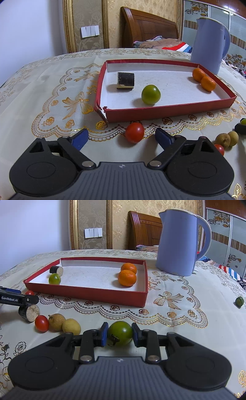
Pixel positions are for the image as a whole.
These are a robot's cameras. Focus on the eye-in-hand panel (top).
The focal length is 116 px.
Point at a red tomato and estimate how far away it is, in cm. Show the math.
Pixel: (135, 132)
Opposite edges: (132, 143), (137, 122)
Size in pixels = √((137 - 132)² + (143 - 122)²) = 22 px
Physical size ≈ 2.8 cm
Depth = focal length · physical size / size in pixels = 116 · 2.8 / 22 = 14.8 cm
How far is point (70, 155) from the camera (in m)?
0.07
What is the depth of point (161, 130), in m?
0.12
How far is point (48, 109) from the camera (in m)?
0.20
